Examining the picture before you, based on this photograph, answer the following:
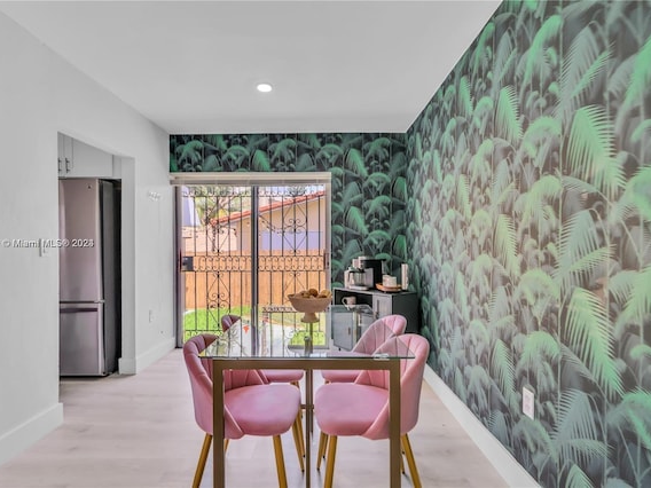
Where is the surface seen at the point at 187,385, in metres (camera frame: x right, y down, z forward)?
(-1.24, 1.26, 3.57)

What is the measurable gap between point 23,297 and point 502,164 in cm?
292

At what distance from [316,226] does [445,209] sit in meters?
2.00

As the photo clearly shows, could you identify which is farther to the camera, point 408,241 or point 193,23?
point 408,241

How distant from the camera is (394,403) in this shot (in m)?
1.74

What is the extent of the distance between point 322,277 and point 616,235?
376 centimetres

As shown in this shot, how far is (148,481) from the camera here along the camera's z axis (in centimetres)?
209

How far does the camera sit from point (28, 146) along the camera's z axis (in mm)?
2472

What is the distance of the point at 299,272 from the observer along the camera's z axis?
16.3 ft

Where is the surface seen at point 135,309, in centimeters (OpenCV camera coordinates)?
(-187, 65, 392)

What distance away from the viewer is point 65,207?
12.1 ft

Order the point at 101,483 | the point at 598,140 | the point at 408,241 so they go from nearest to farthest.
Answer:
the point at 598,140 < the point at 101,483 < the point at 408,241

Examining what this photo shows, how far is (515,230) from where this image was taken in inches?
81.7

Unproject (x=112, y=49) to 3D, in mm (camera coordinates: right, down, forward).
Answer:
(-1409, -1286, 2636)

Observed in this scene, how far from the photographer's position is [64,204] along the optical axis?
3694mm

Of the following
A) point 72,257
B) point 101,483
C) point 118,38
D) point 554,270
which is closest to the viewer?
point 554,270

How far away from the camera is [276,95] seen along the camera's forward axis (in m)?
3.48

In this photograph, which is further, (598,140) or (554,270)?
(554,270)

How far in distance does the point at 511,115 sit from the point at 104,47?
2531mm

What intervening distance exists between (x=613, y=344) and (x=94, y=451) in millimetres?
2732

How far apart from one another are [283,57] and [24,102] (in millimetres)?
1663

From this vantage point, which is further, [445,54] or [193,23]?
[445,54]

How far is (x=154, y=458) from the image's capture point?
2.33m
